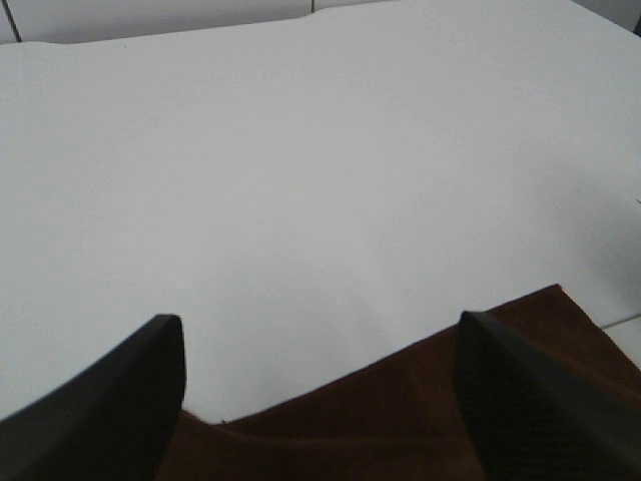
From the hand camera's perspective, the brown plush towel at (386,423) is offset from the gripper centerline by 14.9cm down.
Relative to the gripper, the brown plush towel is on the right.
